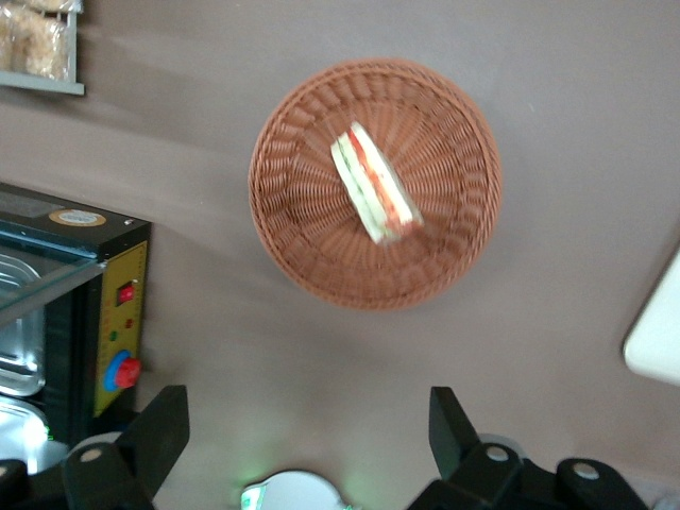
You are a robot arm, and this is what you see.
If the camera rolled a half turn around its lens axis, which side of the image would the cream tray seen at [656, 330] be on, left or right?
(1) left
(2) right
(1) left
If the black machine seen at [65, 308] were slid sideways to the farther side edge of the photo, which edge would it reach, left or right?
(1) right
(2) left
(1) right
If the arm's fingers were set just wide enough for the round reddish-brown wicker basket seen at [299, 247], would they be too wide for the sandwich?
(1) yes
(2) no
(1) yes
